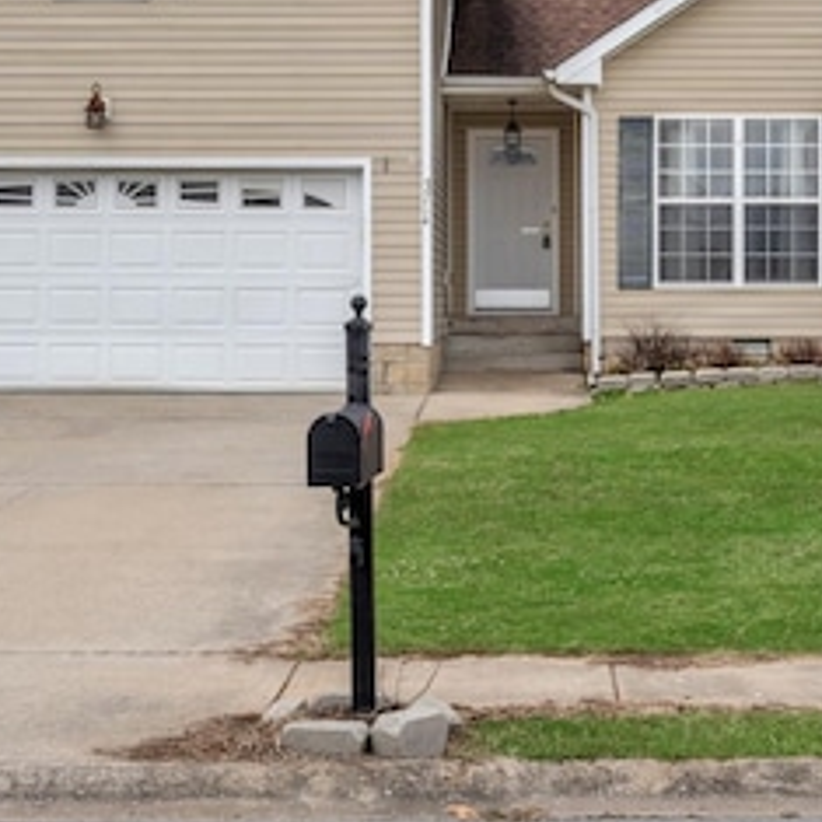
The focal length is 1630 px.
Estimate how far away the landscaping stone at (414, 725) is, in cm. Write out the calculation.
Endpoints: (371, 724), (458, 723)
Real size ≈ 29.2 cm
Size in the image = sqrt((458 - 371)^2 + (724 - 723)^2) = 87 px
Distance = focal length * real size / size in the image = 1630 * 29.2 / 87 = 547.1 cm
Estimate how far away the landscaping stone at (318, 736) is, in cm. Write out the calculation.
Endpoints: (278, 738), (369, 738)
Real size ≈ 30.6 cm
Size in the image = 369 - 278 = 91 px
Distance = focal length * real size / size in the image = 1630 * 30.6 / 91 = 548.1 cm
